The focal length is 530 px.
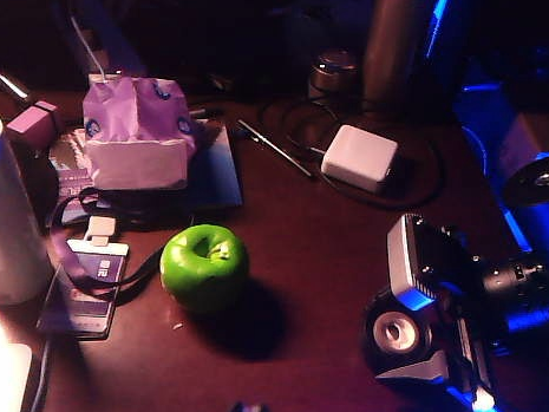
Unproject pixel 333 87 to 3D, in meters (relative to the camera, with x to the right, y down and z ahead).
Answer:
(0.082, -0.164, 0.736)

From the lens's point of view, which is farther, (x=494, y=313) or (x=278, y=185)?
(x=278, y=185)

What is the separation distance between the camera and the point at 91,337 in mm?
495

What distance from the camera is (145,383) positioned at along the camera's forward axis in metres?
0.471

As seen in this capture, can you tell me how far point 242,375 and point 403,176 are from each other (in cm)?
33.2

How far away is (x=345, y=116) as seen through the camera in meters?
0.750

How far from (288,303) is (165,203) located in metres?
0.182

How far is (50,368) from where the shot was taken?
1.560ft

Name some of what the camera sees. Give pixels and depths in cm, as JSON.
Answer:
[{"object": "black thermos bottle cap", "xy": [394, 332], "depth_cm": 46.7}]

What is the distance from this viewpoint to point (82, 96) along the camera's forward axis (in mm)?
743

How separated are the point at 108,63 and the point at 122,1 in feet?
0.672

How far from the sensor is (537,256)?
0.396m

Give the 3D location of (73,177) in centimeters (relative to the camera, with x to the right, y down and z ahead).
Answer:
(-22.9, -3.3, 62.6)

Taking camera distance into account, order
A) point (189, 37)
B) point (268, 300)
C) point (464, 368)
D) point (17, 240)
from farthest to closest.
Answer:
point (189, 37) → point (268, 300) → point (17, 240) → point (464, 368)

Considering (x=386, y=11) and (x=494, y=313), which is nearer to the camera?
(x=494, y=313)

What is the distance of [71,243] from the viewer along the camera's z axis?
562 millimetres

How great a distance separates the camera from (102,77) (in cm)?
71.3

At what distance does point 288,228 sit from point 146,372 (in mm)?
215
